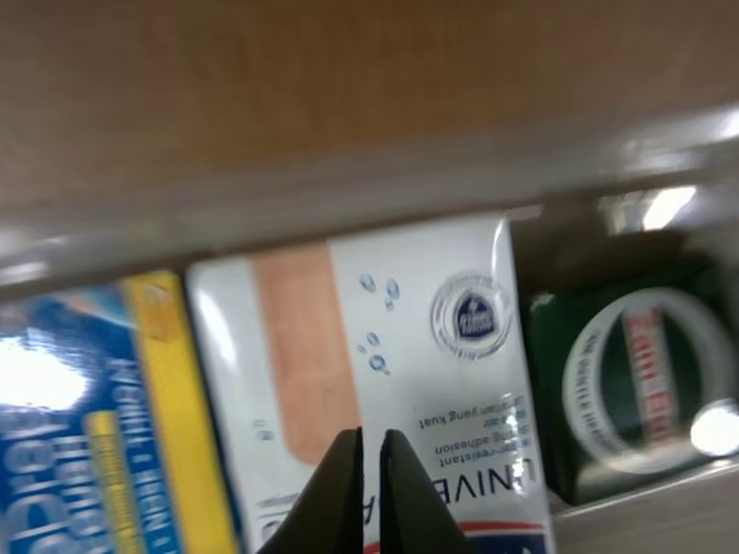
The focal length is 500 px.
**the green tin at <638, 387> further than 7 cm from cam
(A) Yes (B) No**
A

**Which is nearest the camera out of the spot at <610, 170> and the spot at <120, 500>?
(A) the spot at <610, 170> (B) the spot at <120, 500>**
B

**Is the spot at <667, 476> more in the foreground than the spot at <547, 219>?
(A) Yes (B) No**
A

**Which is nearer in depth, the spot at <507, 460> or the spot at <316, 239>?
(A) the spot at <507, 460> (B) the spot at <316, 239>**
A

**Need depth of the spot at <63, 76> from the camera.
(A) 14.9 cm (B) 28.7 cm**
A

